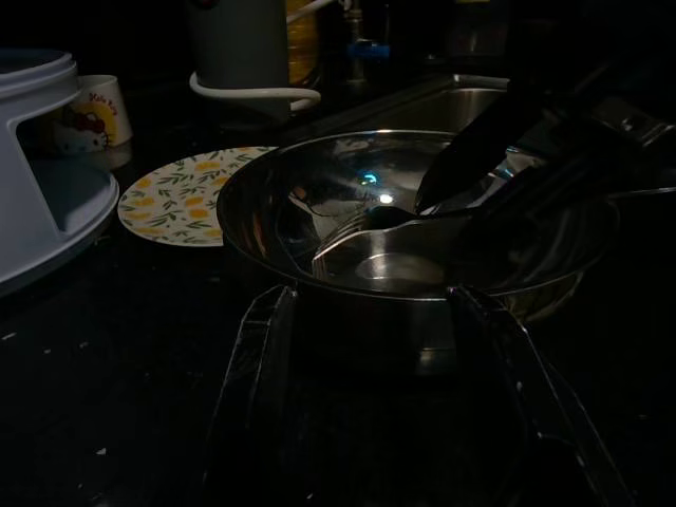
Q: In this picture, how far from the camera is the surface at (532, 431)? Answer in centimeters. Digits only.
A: 6.4
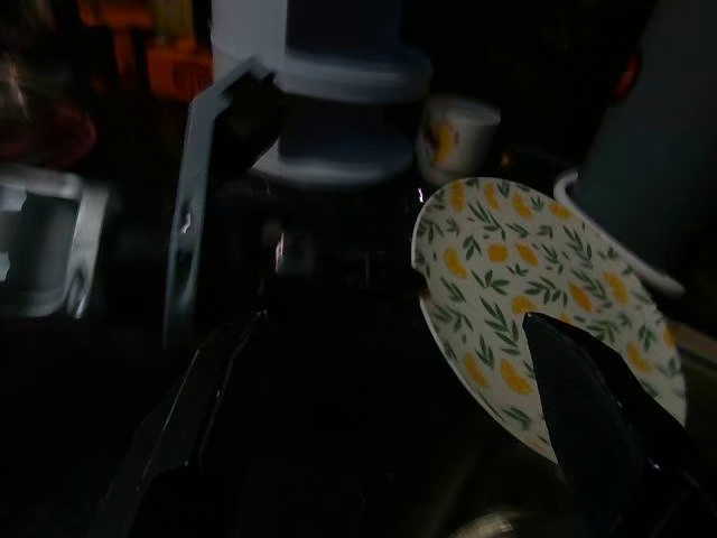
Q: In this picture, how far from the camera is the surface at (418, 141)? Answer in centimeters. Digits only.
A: 51.5
